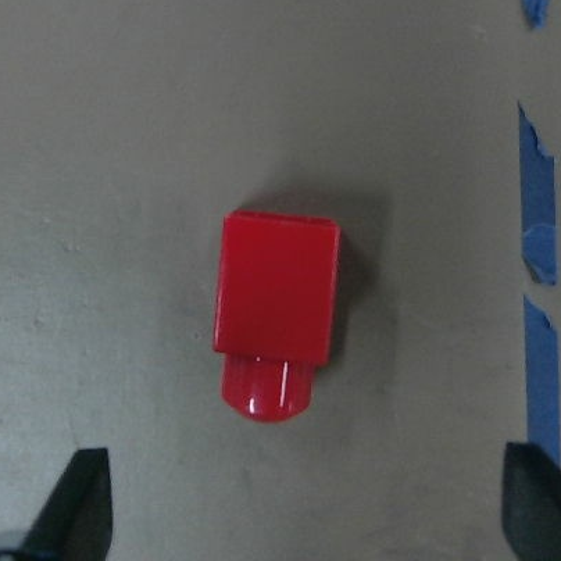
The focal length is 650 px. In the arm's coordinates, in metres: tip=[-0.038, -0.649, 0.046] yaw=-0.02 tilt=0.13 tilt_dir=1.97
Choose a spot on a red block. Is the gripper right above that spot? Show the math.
Red block: pixel (278, 265)
Where the gripper would land: (301, 410)
Gap right in the image ≈ -0.005 m
Gap up in the image ≈ 0.048 m
Image right, in the arm's axes = (cos(yaw), sin(yaw)) = (cos(-0.02), sin(-0.02)) = (1.000, -0.020)
Image up, in the arm's axes = (-sin(yaw), cos(yaw)) = (0.020, 1.000)
Move = gap right × image right + gap up × image up = -0.005 × (1.000, -0.020) + 0.048 × (0.020, 1.000) = (-0.004, 0.048) m
Target = tip + move = (-0.038, -0.649) + (-0.004, 0.048) = (-0.042, -0.601) m
Length of the move = √((-0.004)² + 0.048²) = 0.048 m
Lined up (within 0.02 m)? 0.048 ≥ 0.02, so no
